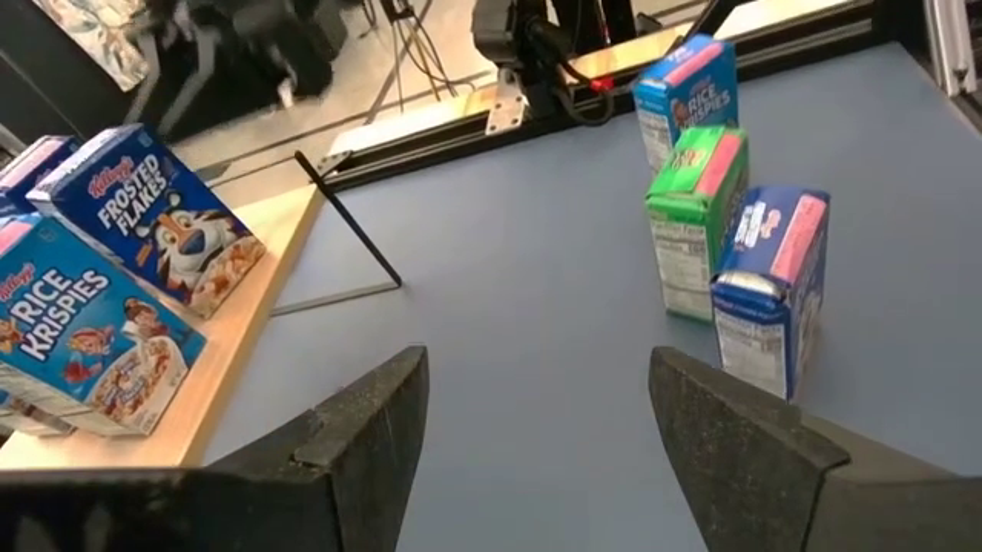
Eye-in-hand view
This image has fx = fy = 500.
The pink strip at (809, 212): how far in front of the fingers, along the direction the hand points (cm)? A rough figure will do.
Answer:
About 15 cm, forward only.
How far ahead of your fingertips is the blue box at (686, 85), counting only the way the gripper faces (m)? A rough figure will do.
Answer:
Approximately 0.31 m.
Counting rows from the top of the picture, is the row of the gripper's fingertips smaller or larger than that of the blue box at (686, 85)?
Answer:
The row number is larger for the gripper's fingertips.
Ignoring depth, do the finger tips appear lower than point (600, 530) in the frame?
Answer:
No.
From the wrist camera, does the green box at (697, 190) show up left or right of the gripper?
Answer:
Right.
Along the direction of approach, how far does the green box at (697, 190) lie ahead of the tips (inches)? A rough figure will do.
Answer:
8 in more.
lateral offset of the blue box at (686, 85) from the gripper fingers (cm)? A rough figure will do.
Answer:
Roughly 14 cm right.
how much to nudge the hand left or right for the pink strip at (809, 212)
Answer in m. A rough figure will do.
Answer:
I'd say 0.15 m right.
